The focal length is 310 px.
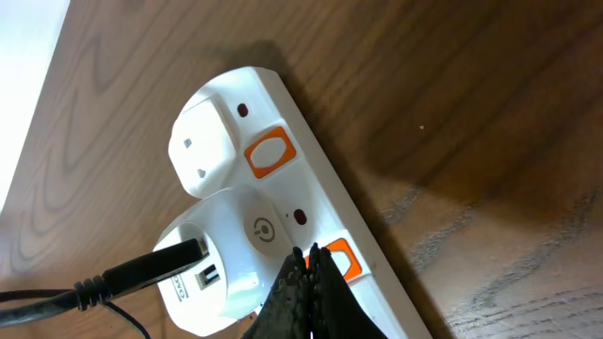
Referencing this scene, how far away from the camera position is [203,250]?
0.111 m

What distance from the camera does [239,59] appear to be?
0.171 m

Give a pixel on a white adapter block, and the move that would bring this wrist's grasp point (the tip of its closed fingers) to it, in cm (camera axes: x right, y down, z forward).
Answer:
[241, 250], offset (-1.9, -0.7, 1.0)

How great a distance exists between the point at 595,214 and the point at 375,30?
0.098 metres

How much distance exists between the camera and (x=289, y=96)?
5.84 inches

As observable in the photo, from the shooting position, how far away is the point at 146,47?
0.735ft

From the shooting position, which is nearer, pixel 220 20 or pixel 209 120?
pixel 209 120

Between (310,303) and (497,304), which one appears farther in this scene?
(497,304)

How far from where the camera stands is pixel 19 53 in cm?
31.6

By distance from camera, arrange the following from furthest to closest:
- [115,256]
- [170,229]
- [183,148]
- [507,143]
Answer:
[115,256] > [183,148] > [170,229] > [507,143]

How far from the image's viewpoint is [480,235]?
0.111m

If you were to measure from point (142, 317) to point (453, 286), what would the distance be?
270 millimetres

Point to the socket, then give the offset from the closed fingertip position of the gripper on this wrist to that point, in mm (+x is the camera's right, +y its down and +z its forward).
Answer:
[207, 142], offset (-44, -47, 55)

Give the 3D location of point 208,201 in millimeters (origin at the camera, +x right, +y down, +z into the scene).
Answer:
(-34, 13, 116)

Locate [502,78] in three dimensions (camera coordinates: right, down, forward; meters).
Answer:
(0.069, -0.030, 0.103)

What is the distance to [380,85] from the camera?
0.417 ft

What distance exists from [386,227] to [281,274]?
0.212 ft

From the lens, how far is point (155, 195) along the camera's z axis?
23.8cm

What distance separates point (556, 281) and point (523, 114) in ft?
0.184
